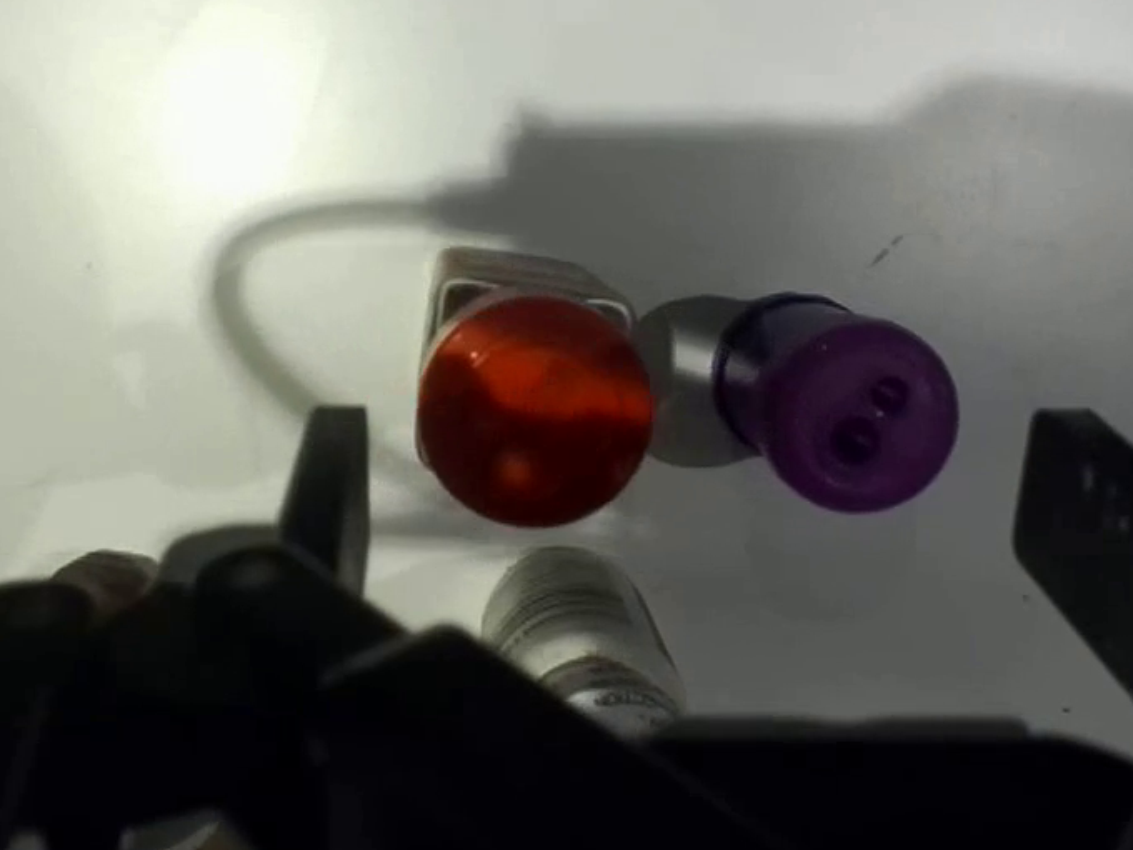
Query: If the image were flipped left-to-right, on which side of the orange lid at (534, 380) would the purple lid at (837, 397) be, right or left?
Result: left
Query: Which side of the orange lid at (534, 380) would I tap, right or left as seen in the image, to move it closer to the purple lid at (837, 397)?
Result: left
